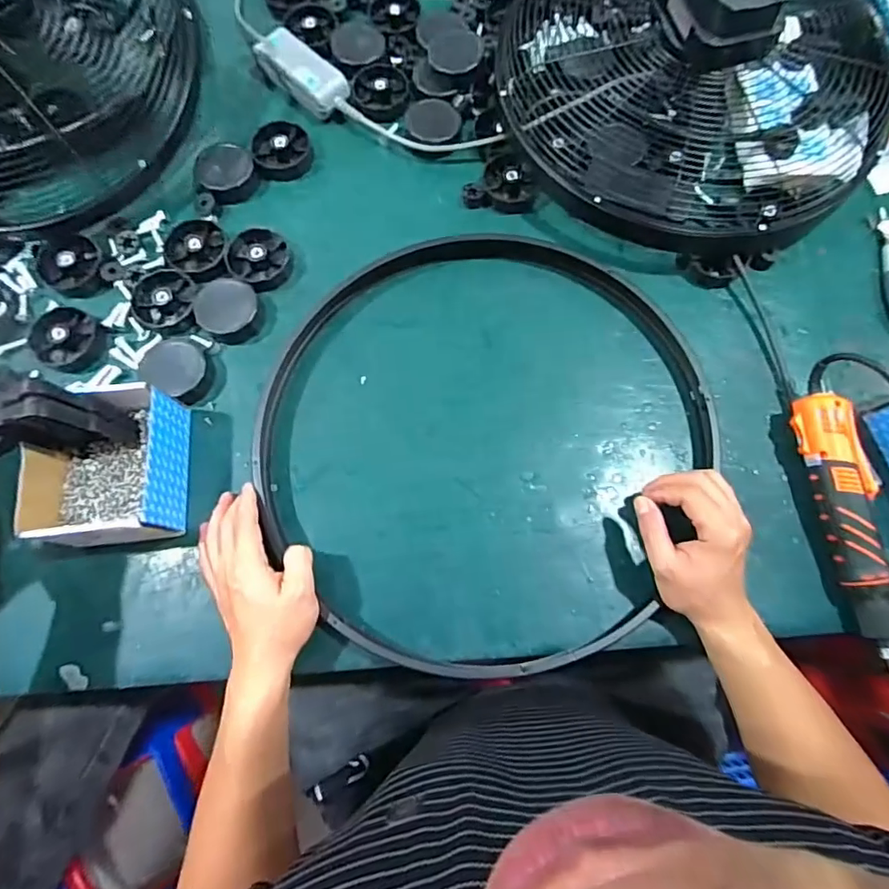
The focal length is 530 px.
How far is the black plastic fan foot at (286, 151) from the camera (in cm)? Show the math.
Edges: (251, 151), (313, 151)
Physical span ≈ 7.3 cm
Span in pixels = 313 − 251 = 62 px
Distance = focal length × physical span ÷ span in pixels = 530 × 7.3 ÷ 62 = 62.4 cm
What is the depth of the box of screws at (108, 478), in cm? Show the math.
Edges: (19, 467), (190, 467)
Physical span ≈ 16.2 cm
Span in pixels = 190 − 19 = 171 px
Distance = focal length × physical span ÷ span in pixels = 530 × 16.2 ÷ 171 = 50.2 cm
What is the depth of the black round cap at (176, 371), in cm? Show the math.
Edges: (145, 353), (212, 387)
Physical span ≈ 7.8 cm
Span in pixels = √((212 − 145)² + (387 − 353)²) = 75 px
Distance = focal length × physical span ÷ span in pixels = 530 × 7.8 ÷ 75 = 55.1 cm
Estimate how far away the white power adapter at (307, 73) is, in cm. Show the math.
Edges: (259, 39), (339, 107)
Physical span ≈ 12.6 cm
Span in pixels = √((339 − 259)² + (107 − 39)²) = 105 px
Distance = focal length × physical span ÷ span in pixels = 530 × 12.6 ÷ 105 = 63.6 cm
